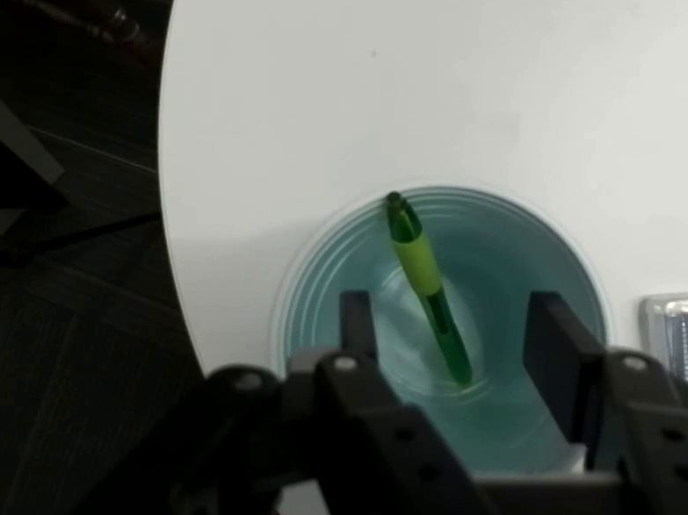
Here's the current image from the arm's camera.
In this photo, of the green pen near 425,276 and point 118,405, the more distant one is point 118,405.
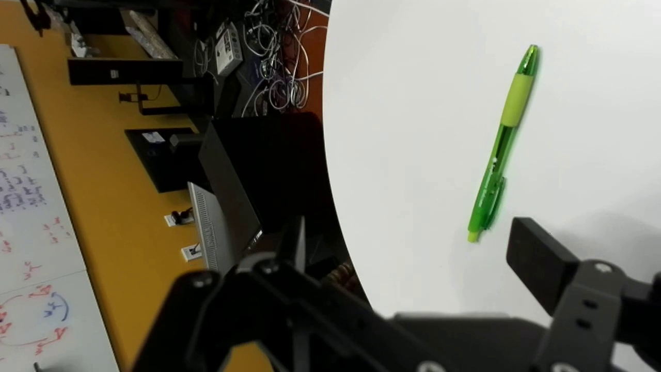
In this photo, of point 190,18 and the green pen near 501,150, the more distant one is point 190,18.
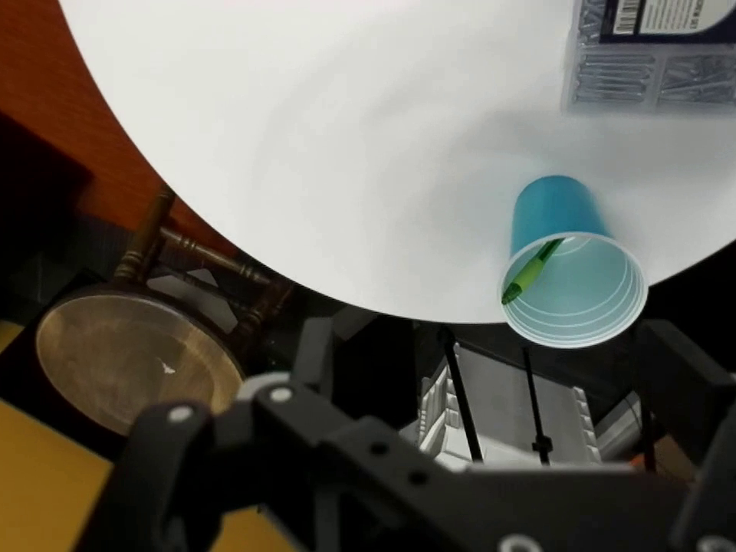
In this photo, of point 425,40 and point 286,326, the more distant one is point 286,326.
